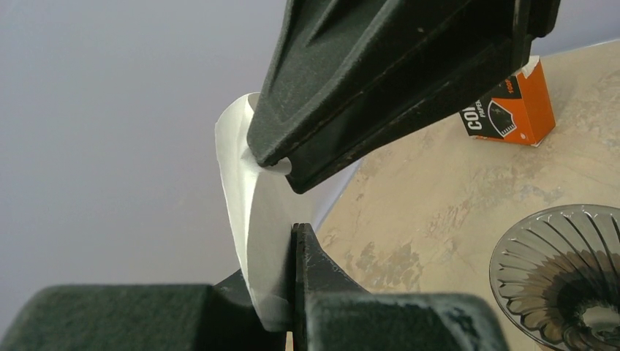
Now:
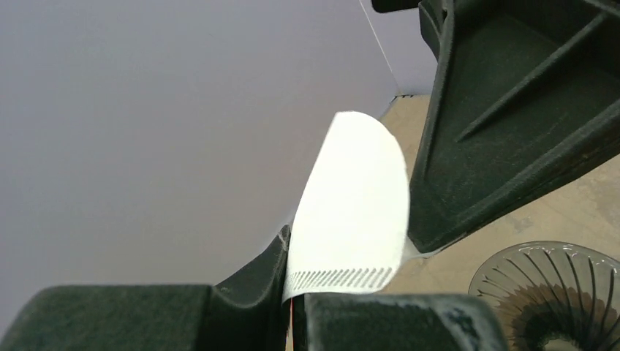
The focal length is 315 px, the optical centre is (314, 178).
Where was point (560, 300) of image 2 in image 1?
[590, 266]
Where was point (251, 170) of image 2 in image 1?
hidden
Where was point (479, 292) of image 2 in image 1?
[501, 266]
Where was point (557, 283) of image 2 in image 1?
[584, 248]
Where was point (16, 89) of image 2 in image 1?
[55, 134]
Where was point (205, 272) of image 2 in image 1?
hidden
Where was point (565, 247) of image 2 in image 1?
[583, 209]
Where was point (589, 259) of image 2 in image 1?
[612, 218]
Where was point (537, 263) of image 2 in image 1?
[560, 230]
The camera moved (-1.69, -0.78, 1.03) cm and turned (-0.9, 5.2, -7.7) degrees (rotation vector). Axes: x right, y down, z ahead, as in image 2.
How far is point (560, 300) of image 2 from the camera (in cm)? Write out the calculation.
Match in image 1: (590, 266)
Lens distortion: small
Corrected for the turn = (590, 266) rotated by (0.9, -5.2, 7.7) degrees = (529, 287)
Disparity in x = 529 - 560 = -31 px
Pixels from centre = 529 - 314 = 215 px
Depth = (focal length * move right - pixels from centre * move ahead) / disparity = (315 * (-1.69) - 215 * 1.03) / (-31) = (-532.35 - 221.45) / (-31) = -753.8 / (-31) = 24.3 cm
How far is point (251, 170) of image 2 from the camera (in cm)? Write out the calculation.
Match in image 1: hidden, so can't triangulate
Estimated depth ~ 72.4 cm
